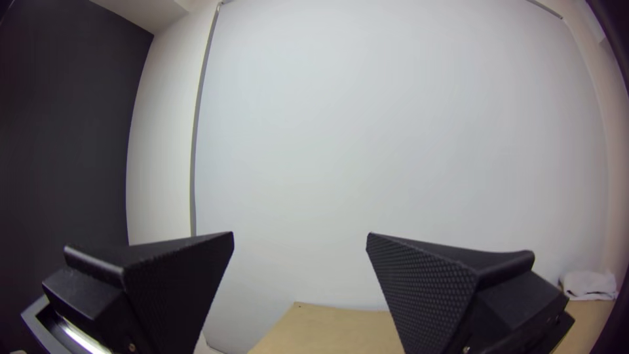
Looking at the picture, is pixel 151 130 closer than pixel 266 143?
No

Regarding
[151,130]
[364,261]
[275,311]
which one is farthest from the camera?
[151,130]

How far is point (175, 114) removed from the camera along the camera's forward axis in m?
0.841

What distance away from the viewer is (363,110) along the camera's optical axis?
59.2 centimetres

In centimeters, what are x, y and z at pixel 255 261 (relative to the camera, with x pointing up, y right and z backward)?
(-25.5, -13.9, -67.0)

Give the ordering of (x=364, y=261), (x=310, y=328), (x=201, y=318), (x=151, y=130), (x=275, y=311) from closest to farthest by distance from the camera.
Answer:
(x=201, y=318), (x=310, y=328), (x=364, y=261), (x=275, y=311), (x=151, y=130)

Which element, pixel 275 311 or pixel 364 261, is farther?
pixel 275 311

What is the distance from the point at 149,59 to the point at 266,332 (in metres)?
1.508

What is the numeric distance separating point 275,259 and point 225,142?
1.360 ft

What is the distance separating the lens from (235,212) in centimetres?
70.2

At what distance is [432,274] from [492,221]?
0.641 meters

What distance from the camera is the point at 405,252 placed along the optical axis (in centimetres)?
7.3

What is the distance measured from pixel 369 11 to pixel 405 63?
247 mm

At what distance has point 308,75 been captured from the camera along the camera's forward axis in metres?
0.651

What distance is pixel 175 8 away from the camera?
819mm

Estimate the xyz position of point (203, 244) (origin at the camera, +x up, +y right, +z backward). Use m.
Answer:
(-0.024, -0.036, -0.076)

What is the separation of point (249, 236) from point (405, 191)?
18.69 inches

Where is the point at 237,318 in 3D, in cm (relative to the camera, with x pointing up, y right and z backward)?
(-50.4, -22.7, -68.6)

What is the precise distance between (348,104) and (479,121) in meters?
0.396

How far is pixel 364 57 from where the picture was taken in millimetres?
598

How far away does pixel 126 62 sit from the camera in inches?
33.45

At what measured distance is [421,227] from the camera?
0.525m

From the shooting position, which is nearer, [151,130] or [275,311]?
[275,311]
